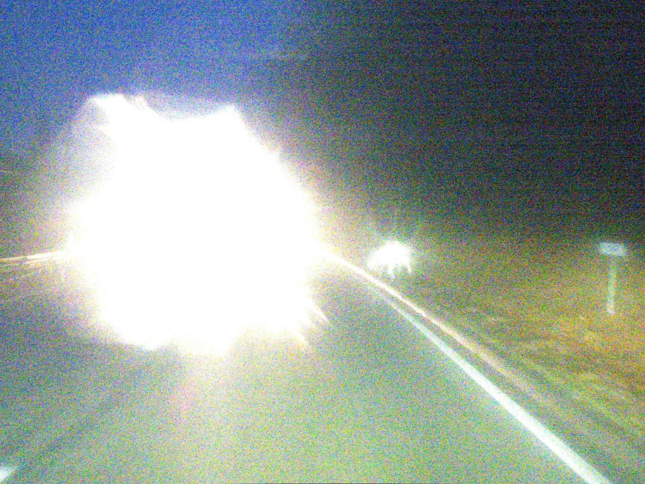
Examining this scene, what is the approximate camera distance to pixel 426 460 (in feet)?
28.5

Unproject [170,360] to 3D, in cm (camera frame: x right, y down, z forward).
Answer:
(-161, 125, 1464)

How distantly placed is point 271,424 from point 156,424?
86 centimetres

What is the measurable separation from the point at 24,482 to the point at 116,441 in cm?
162

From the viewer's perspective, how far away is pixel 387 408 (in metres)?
11.3

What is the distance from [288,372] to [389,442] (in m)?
4.64

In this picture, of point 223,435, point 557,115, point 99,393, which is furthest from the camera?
point 557,115

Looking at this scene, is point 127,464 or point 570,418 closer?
point 127,464

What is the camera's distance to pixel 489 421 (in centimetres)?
1038

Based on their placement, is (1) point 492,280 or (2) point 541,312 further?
(1) point 492,280

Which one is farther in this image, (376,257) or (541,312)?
(376,257)

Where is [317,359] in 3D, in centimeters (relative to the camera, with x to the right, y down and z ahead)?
(-5, 125, 1475)

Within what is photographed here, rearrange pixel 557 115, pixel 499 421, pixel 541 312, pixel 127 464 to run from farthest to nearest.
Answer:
pixel 557 115
pixel 541 312
pixel 499 421
pixel 127 464

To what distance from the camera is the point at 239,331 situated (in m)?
18.4

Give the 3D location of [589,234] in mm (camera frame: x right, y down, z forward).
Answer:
(4738, -134, 24516)

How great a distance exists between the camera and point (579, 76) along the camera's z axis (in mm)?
34508

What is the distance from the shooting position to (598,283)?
1903 centimetres

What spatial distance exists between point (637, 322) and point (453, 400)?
14.5 ft

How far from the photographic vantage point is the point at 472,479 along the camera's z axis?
319 inches

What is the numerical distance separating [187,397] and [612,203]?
1901 cm

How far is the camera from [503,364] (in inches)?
574

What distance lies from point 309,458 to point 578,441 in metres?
1.95

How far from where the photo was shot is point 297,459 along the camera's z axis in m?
8.55
